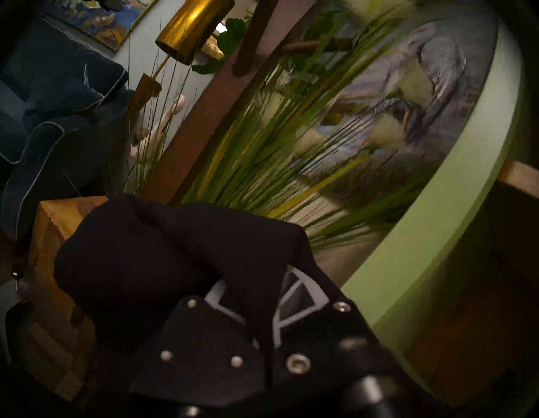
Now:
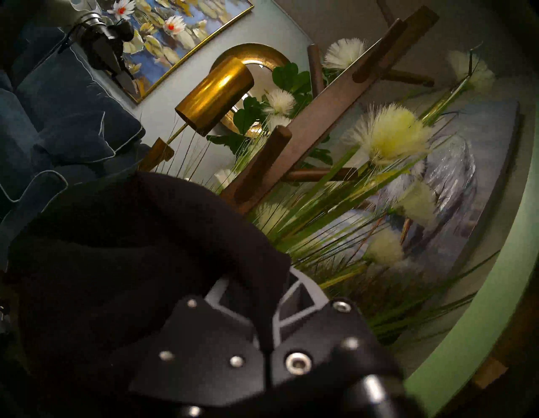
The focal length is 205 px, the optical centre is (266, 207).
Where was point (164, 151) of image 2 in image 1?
[150, 86]
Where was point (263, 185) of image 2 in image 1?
[259, 56]
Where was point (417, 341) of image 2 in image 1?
hidden
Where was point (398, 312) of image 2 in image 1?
[404, 191]
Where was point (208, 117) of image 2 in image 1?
[190, 43]
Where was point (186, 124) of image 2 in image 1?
[168, 56]
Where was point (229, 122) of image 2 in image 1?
[212, 50]
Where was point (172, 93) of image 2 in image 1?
[150, 30]
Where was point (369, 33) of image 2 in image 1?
out of view
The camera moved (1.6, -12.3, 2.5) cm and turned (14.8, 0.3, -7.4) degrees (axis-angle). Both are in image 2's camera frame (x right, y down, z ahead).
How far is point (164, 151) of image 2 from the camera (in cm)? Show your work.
Same point in image 1: (150, 86)
Lens distortion: too large to triangulate
Depth ≈ 101.5 cm
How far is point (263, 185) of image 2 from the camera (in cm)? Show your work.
Same point in image 1: (259, 56)
Lens distortion: too large to triangulate
Depth ≈ 35.0 cm
